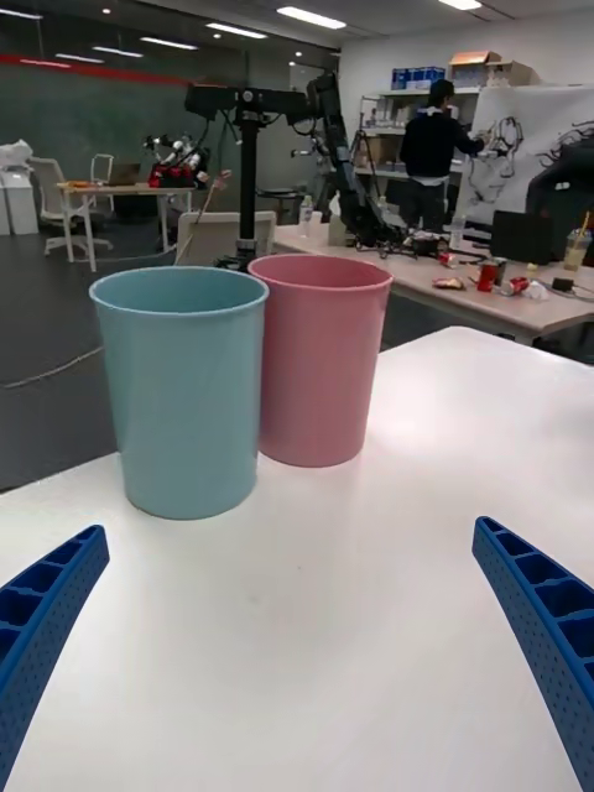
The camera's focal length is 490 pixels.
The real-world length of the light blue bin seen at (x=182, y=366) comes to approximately 26.6 centimetres.
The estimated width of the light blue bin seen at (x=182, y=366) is 13.9 centimetres.
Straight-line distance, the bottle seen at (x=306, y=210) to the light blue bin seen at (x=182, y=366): 238.9 centimetres.
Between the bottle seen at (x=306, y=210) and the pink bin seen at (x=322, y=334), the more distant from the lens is the bottle.
